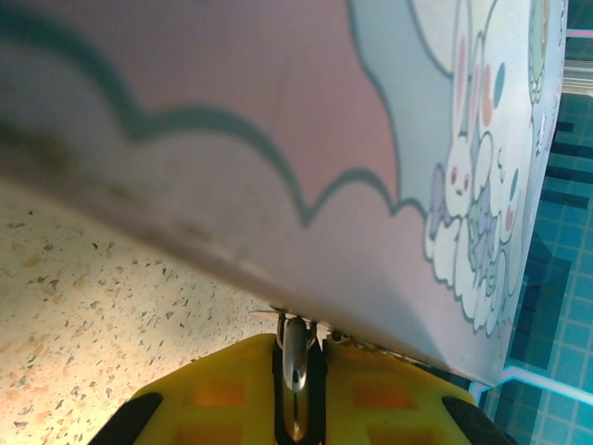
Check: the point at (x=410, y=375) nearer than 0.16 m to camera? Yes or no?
Yes.

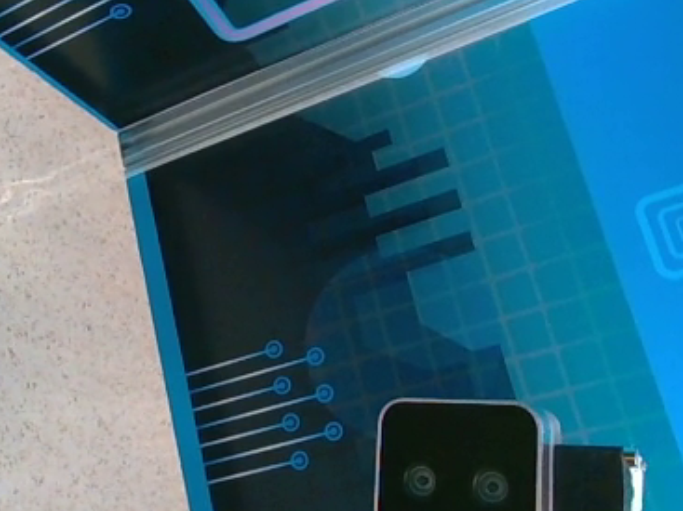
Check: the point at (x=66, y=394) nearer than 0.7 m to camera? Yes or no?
Yes.

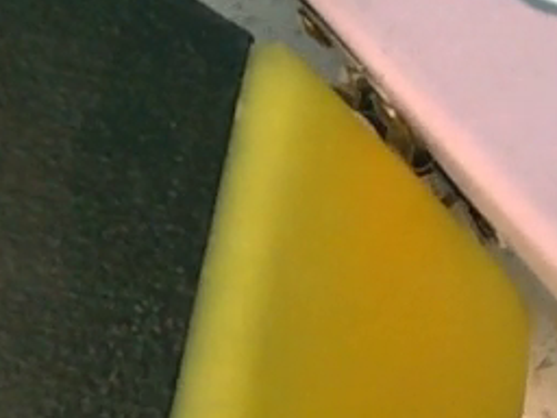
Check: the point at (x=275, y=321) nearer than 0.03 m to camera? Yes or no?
No.

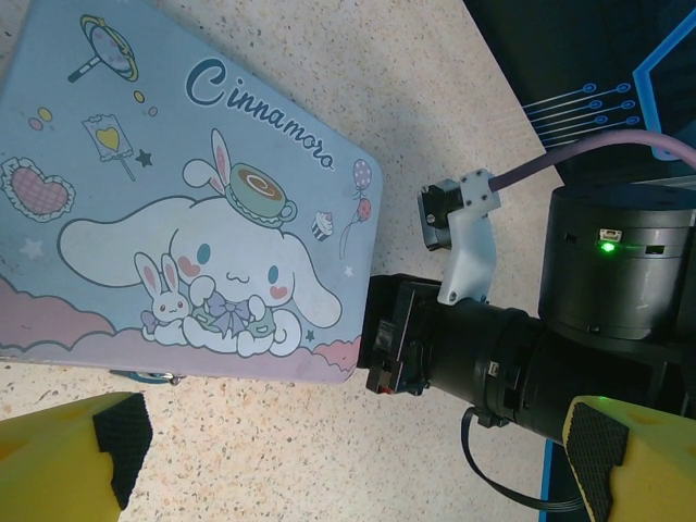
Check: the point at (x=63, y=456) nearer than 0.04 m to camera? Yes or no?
No.

